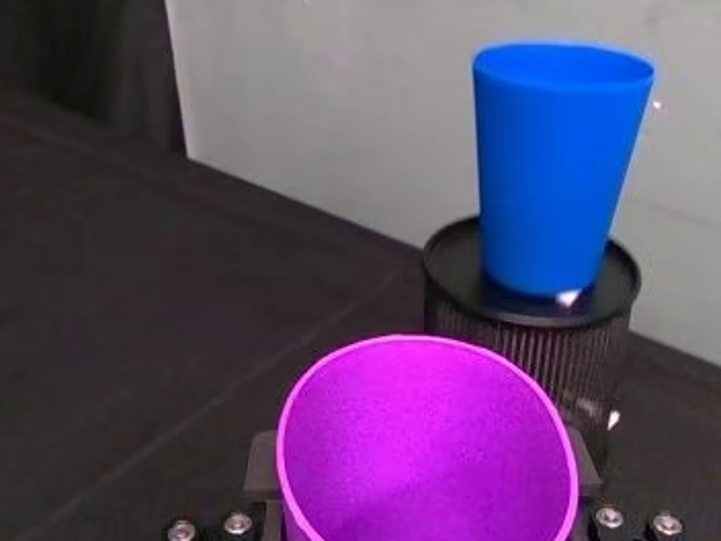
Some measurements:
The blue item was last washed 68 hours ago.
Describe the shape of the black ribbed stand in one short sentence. It is a cylinder with a round, flat top.
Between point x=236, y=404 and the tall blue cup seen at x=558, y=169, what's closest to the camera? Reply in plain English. The tall blue cup seen at x=558, y=169 is closer to the camera.
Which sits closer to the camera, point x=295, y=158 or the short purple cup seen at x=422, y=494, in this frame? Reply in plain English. The short purple cup seen at x=422, y=494 is nearer.
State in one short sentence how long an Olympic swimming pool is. An Olympic swimming pool is 50 metres long.
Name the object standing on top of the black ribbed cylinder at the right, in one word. Cup
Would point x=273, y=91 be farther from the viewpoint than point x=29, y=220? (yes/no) yes
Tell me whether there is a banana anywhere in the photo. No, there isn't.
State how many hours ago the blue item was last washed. 68 hours ago
